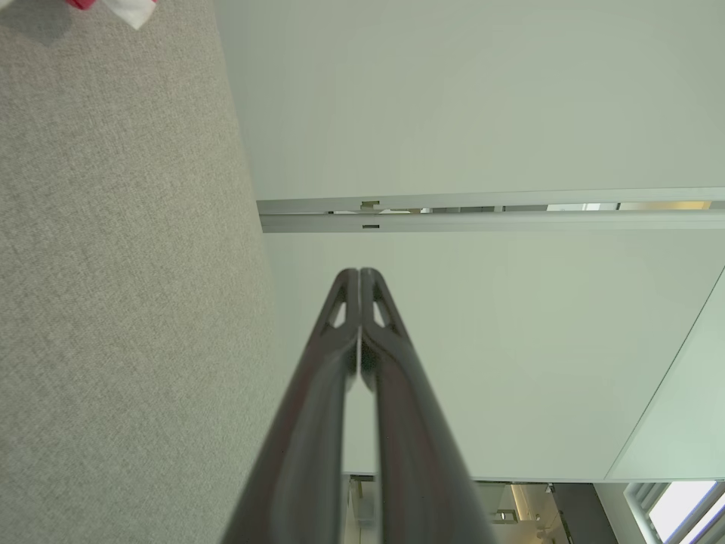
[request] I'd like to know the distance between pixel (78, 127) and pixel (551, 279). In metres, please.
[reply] 0.845 m
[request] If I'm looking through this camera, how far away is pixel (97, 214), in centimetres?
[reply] 18.3 cm
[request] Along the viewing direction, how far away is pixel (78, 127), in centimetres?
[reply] 17.0 cm
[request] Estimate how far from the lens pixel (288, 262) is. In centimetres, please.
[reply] 80.4 cm
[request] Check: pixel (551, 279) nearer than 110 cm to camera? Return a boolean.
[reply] true
